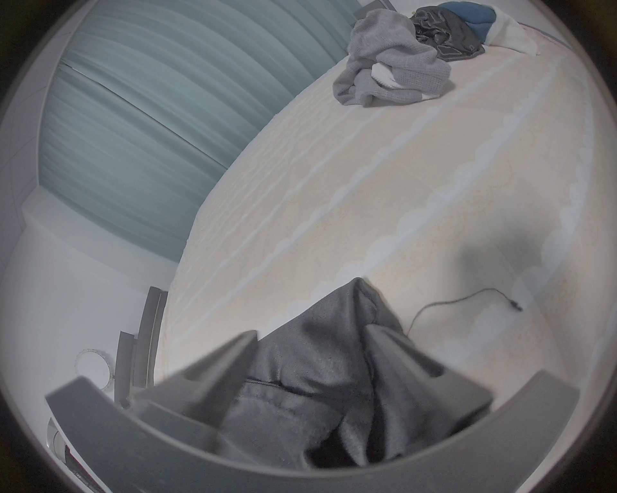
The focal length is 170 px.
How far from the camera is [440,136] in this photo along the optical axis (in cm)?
10.5

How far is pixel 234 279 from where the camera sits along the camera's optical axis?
23.4 cm

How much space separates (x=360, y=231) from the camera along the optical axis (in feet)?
0.420

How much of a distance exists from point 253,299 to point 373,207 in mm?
158

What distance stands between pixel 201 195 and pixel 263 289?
1.675 metres

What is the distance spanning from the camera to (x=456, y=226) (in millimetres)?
81

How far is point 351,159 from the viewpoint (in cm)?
17.2

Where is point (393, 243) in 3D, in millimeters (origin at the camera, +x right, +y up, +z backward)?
(58, 2, -106)

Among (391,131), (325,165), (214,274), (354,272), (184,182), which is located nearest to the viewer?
(354,272)

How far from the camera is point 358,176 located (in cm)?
15.3

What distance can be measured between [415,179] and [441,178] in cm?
2.0

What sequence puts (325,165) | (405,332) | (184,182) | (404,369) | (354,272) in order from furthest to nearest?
(184,182) → (325,165) → (354,272) → (405,332) → (404,369)

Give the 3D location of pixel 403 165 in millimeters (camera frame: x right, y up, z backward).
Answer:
(82, 70, -123)

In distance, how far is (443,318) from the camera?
69 mm

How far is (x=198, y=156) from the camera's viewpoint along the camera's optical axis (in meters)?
1.127

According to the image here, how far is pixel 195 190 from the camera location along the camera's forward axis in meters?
1.358

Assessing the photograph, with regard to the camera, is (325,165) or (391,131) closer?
(391,131)

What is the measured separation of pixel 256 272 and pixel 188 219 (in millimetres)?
1936

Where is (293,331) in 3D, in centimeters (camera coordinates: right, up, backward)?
(-1.2, -6.7, -12.4)

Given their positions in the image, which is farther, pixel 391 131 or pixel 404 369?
pixel 391 131

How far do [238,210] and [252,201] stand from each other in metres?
0.060

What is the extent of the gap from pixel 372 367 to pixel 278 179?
11.39 inches

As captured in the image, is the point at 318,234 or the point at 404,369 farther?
the point at 318,234
